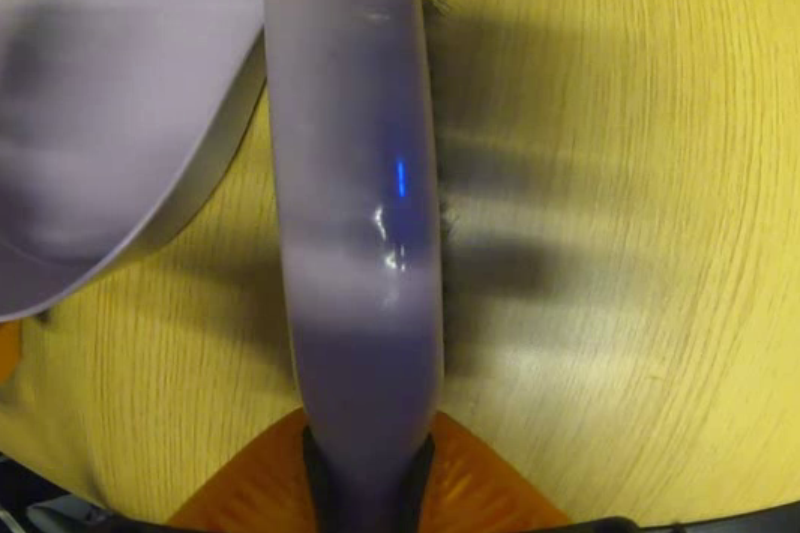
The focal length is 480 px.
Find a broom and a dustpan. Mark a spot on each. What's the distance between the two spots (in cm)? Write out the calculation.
Broom: at (351, 192), depth ≈ 9.6 cm
Dustpan: at (65, 117), depth ≈ 18.1 cm
Difference across the image ≈ 13.6 cm
Depth difference = 18.1 - 9.6 = 8.5 cm
Distance = √(difference across the image² + depth difference²) = √(13.6² + 8.5²) = 16.0 cm
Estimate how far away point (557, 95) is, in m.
0.142
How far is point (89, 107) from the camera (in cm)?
17.8
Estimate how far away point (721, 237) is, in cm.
13.1
